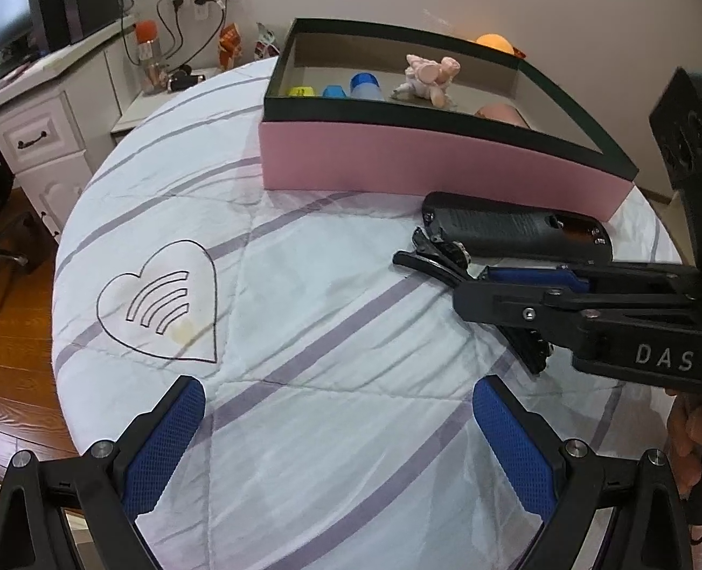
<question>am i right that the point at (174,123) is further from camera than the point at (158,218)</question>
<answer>Yes</answer>
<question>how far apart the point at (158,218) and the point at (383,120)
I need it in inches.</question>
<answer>5.3</answer>
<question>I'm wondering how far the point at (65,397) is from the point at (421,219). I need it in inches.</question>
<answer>8.3</answer>
